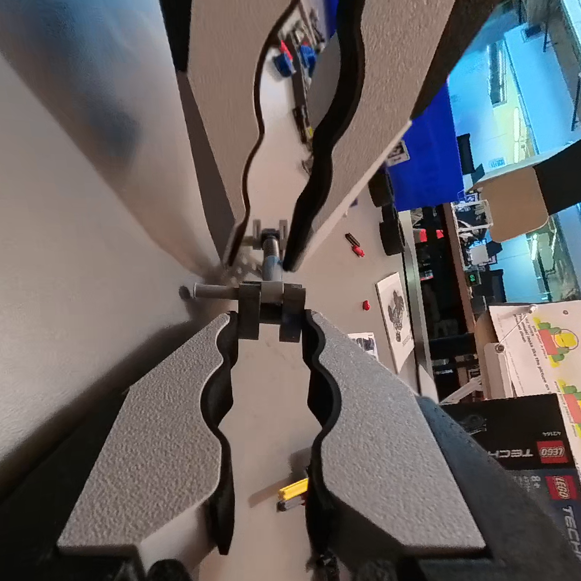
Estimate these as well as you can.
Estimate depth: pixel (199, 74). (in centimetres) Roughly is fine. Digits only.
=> 11
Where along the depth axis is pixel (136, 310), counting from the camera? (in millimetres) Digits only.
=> 122
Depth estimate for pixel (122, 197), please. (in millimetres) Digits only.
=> 130
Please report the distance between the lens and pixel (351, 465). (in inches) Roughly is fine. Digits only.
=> 3
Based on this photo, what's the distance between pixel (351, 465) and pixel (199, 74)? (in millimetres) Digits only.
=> 104
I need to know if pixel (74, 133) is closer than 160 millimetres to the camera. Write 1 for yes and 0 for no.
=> 1
